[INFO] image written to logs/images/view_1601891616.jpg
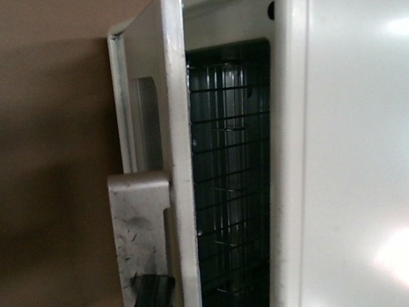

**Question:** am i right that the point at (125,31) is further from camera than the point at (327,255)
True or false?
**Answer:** True

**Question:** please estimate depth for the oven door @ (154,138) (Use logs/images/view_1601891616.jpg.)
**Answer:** About 232 mm

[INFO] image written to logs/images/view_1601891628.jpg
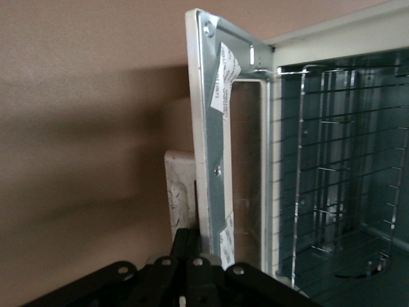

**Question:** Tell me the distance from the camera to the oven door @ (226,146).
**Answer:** About 158 mm

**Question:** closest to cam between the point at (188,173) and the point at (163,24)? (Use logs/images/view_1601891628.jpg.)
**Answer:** The point at (188,173)

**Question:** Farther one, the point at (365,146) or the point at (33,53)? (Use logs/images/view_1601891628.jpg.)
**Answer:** The point at (365,146)

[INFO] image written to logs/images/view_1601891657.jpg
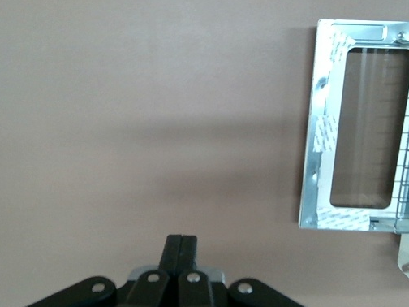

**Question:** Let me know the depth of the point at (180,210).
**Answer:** About 487 mm

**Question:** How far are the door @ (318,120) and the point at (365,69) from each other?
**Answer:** About 110 mm

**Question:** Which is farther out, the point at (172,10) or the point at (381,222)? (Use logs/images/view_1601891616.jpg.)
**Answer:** The point at (381,222)

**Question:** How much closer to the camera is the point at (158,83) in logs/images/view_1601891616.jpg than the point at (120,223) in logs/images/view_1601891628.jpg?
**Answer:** 104 mm

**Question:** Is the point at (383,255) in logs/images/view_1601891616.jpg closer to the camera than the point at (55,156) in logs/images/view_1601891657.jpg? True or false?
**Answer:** True

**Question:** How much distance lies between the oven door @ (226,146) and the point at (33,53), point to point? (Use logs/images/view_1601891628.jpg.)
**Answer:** About 176 mm

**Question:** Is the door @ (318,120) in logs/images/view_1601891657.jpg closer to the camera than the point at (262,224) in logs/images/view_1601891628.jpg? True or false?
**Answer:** False

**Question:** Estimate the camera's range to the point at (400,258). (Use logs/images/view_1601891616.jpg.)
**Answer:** About 237 mm

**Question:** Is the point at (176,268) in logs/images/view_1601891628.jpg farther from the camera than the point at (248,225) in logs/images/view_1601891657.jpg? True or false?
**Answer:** False

